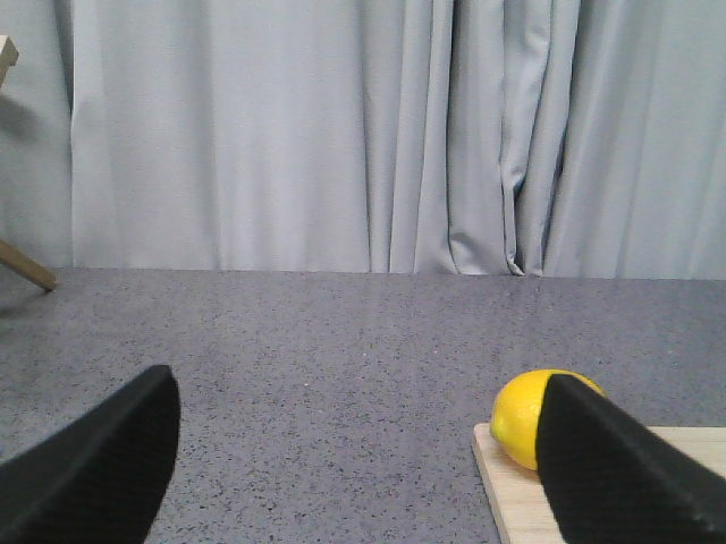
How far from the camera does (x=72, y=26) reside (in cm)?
62.3

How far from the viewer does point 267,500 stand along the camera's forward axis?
15.08 inches

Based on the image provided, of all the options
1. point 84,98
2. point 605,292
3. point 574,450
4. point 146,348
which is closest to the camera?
point 574,450

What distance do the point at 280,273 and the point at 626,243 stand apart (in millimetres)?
475

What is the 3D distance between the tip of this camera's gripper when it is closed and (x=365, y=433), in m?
0.352

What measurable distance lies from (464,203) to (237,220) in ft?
0.965

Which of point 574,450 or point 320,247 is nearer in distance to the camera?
point 574,450

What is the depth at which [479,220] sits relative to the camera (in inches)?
28.41

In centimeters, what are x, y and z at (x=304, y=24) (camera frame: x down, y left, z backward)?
(-25.6, 6.7, -64.1)

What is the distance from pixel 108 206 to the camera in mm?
695

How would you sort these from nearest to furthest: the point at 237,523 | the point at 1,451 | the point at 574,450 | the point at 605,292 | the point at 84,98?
the point at 574,450
the point at 237,523
the point at 1,451
the point at 84,98
the point at 605,292

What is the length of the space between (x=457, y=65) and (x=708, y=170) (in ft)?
1.191

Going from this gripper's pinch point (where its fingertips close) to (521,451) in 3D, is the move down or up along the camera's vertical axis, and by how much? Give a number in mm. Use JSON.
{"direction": "down", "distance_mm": 100}

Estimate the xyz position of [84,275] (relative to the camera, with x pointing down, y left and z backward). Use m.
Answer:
(0.033, 0.347, -0.702)

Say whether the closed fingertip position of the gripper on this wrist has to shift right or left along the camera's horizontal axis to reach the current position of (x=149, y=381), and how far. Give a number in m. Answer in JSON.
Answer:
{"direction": "left", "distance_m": 0.038}

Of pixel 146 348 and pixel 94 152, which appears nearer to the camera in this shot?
pixel 146 348

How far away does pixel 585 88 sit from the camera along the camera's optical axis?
0.669 meters

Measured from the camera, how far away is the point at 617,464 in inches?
3.50

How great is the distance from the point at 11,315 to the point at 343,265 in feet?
1.243

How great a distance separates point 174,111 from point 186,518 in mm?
459

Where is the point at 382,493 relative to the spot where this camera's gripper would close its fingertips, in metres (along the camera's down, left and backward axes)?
(0.137, -0.014, -0.276)

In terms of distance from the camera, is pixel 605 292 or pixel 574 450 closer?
pixel 574 450

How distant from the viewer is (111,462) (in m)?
0.087

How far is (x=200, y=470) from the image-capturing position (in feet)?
1.332

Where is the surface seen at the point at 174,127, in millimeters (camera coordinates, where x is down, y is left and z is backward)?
(-144, 225, -667)

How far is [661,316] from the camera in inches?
26.12

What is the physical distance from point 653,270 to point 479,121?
1.132ft
